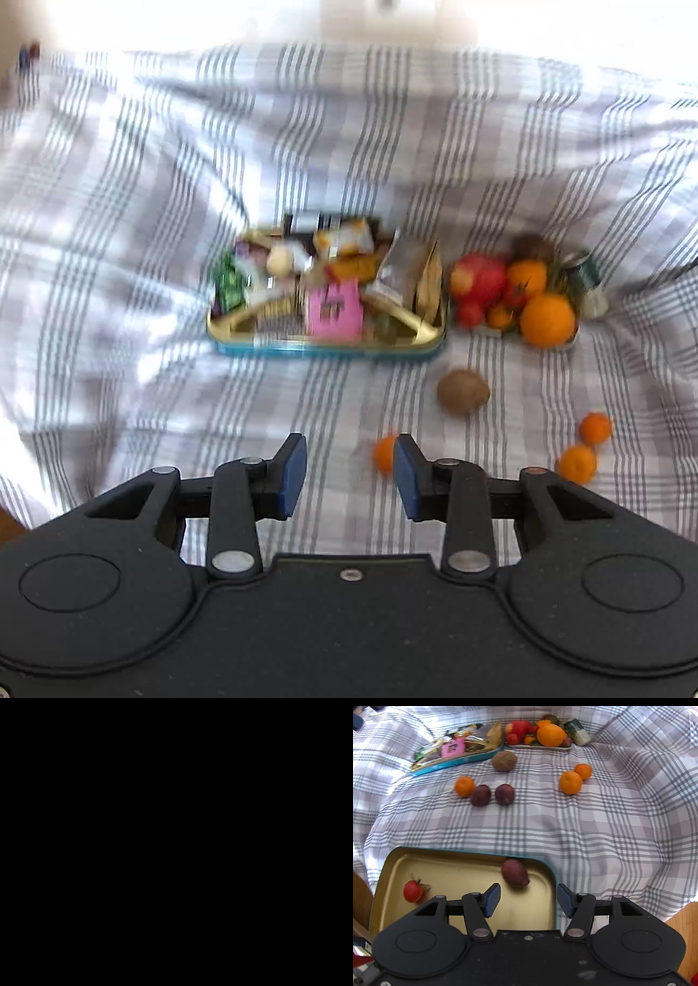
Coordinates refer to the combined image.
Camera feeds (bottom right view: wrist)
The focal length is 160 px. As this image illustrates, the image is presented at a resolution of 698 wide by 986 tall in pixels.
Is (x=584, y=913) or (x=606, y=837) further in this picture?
(x=606, y=837)

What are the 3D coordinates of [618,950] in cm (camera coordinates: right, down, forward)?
(3.1, 3.6, 4.2)

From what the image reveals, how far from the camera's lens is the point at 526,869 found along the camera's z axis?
236 millimetres

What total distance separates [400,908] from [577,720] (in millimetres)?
658

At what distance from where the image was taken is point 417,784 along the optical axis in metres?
0.344

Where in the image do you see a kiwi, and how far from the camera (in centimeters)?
(504, 761), 30.3 centimeters

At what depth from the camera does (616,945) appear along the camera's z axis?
0.146 feet

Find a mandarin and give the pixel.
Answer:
(464,786)

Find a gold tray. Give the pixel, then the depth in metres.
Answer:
[461,857], 0.235 metres

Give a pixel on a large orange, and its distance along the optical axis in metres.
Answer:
[551, 735], 0.326 metres

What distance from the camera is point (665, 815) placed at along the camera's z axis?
8.91 inches

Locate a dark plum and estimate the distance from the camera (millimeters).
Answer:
[515,875], 209 millimeters

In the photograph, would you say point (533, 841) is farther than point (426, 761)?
No

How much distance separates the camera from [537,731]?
337mm

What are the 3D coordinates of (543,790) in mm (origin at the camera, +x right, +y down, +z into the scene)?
(25, -109, 294)

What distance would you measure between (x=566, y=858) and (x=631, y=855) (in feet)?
0.376

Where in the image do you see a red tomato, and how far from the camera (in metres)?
(413, 894), 0.195 metres

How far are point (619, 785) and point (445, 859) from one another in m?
0.380

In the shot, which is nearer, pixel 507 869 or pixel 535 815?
pixel 507 869

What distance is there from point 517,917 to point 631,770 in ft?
1.235

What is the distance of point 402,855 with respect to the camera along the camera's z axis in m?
0.240

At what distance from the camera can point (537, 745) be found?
368mm

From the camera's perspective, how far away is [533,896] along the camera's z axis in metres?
0.224
